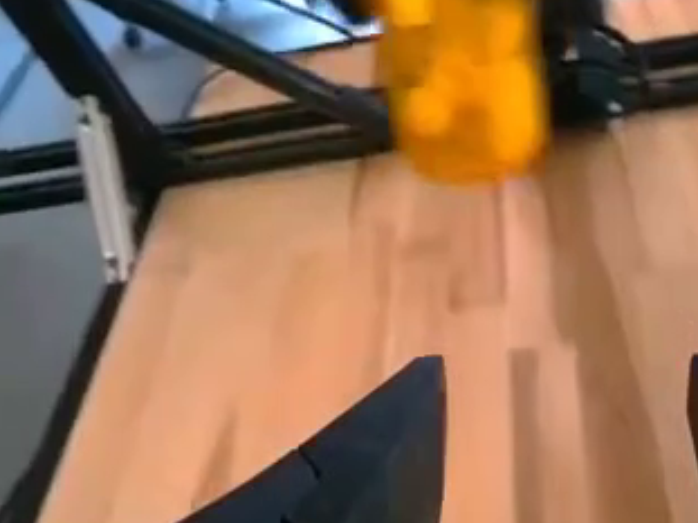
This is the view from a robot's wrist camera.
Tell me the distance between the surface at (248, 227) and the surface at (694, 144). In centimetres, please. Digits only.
37.4
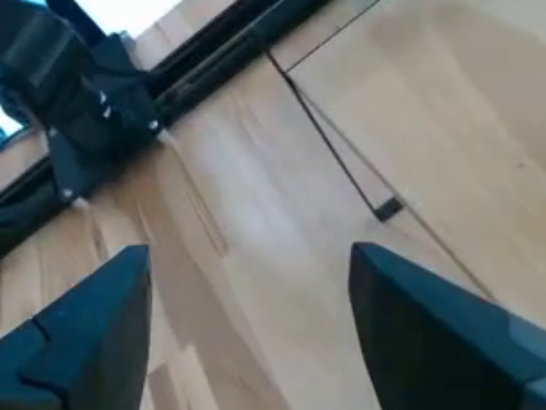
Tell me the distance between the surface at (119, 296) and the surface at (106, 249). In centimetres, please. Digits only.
44.6
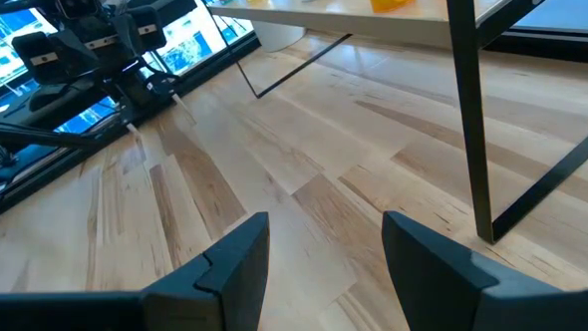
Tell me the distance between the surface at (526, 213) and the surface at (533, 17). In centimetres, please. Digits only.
26.3
